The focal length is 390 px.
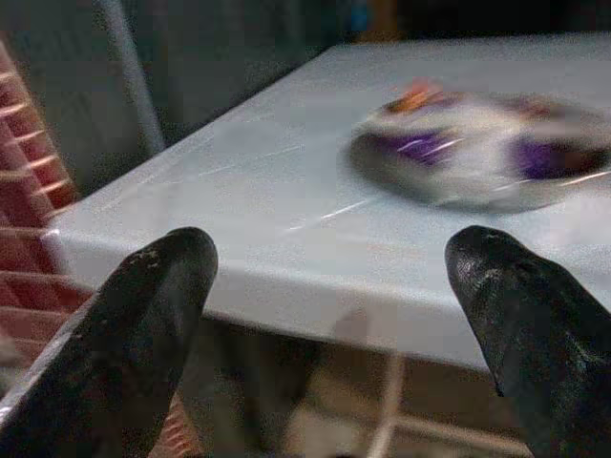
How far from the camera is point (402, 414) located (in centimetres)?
86.1

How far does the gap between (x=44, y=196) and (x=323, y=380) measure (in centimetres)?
80.3

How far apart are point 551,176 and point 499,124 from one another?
56 mm

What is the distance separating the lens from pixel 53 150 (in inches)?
11.07

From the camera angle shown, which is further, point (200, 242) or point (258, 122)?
point (258, 122)

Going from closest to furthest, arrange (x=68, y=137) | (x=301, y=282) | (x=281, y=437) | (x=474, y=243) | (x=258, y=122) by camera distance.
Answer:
(x=474, y=243)
(x=301, y=282)
(x=68, y=137)
(x=258, y=122)
(x=281, y=437)

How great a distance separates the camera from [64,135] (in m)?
0.287

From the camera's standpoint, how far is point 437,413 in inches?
33.81

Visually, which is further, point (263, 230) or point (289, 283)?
point (263, 230)

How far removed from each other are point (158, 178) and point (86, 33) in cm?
12.2

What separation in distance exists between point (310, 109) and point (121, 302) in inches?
15.77

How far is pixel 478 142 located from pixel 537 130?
0.045m

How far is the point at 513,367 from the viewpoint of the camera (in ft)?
0.242

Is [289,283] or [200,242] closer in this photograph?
[200,242]

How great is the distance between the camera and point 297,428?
0.855 meters

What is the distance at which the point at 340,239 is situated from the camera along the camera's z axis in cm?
21.8

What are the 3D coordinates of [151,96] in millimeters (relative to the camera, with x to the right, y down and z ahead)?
(-147, -123, 363)

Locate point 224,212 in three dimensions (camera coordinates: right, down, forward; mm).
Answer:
(-54, -11, 251)

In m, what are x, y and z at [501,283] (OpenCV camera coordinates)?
(0.038, 0.011, 0.077)

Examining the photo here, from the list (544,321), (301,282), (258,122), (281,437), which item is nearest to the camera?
(544,321)

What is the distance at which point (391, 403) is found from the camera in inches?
28.18

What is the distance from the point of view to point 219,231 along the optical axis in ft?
0.763

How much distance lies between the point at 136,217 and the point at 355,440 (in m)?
0.759
